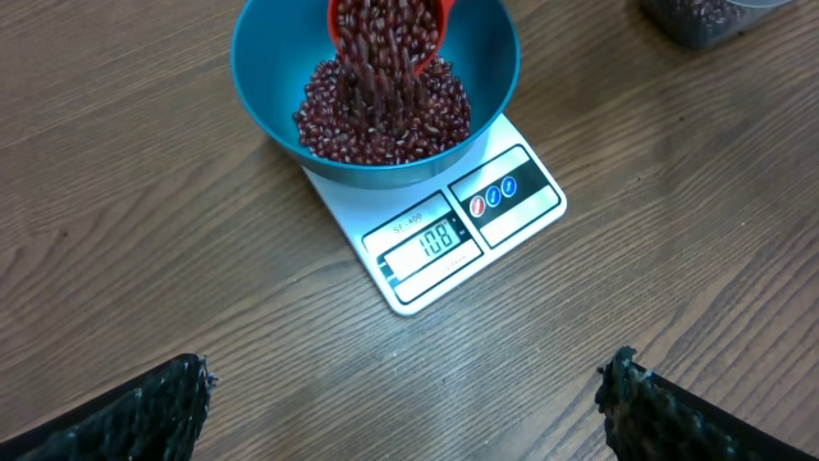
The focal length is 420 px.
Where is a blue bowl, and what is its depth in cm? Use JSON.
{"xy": [283, 44], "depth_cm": 27.7}
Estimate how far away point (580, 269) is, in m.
0.304
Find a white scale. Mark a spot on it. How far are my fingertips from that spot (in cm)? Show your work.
Where the fingertips would meet: pixel (407, 379), depth ~ 9.5 cm
White scale: pixel (430, 229), depth ~ 29.1 cm
Forward = object depth - fingertip depth = 29.1 - 9.5 = 19.6 cm
Right of the fingertips ~ 1.4 cm
Down from the fingertips ~ -3.5 cm
Straight-line distance = sqrt(forward**2 + right**2 + down**2) = sqrt(19.6**2 + 1.4**2 + (-3.5)**2) = 20.0 cm
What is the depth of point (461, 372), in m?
0.278
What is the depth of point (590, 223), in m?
0.317
